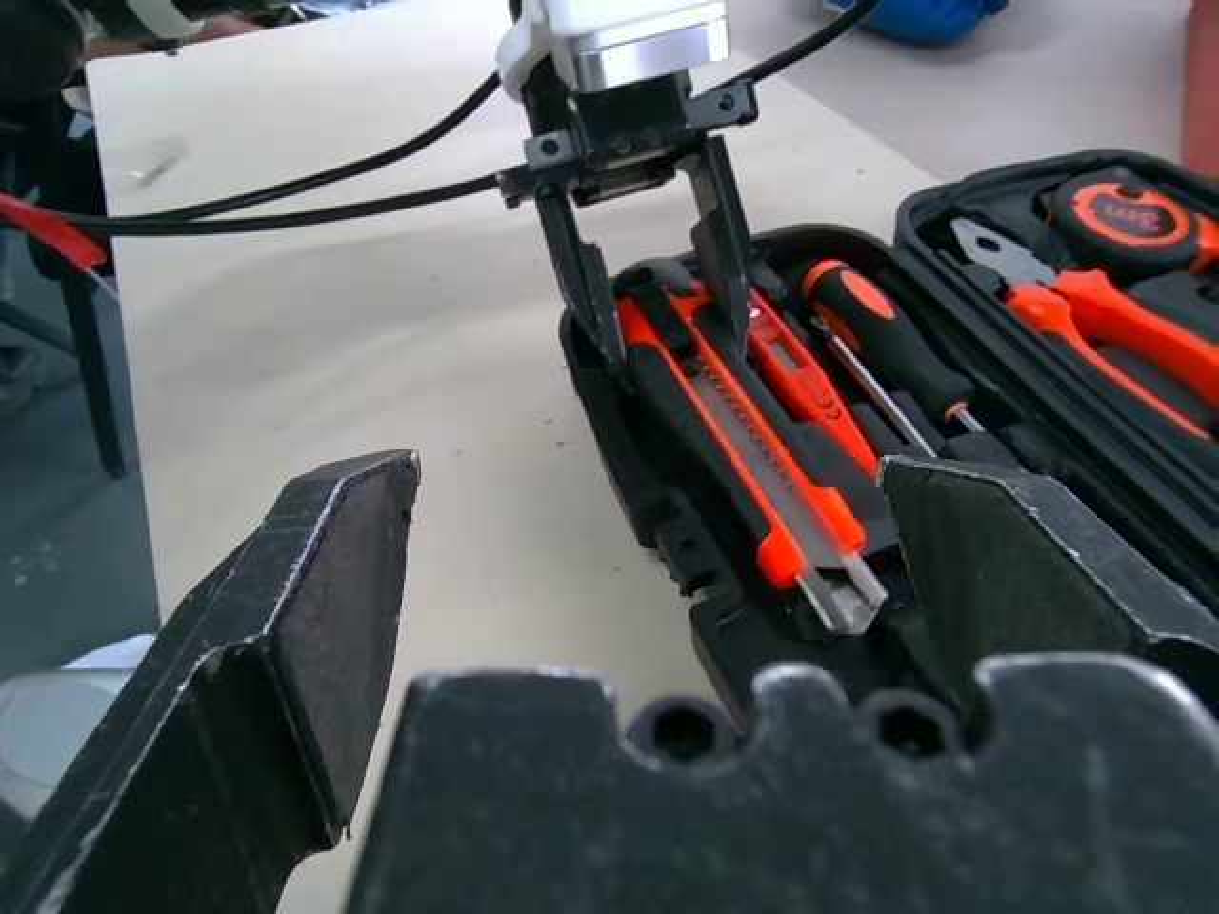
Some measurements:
If the arms must not cross, with one working from the image's left and the other from its right, which object goes to the right arm, the screwdriver handle at pixel column 869, row 322 or the orange-and-black handle at pixel column 1124, row 227?
The orange-and-black handle.
Which object has less sideways clearance from the picture's left border, the screwdriver handle at pixel column 869, row 322 or the orange-and-black handle at pixel column 1124, row 227?
The screwdriver handle.
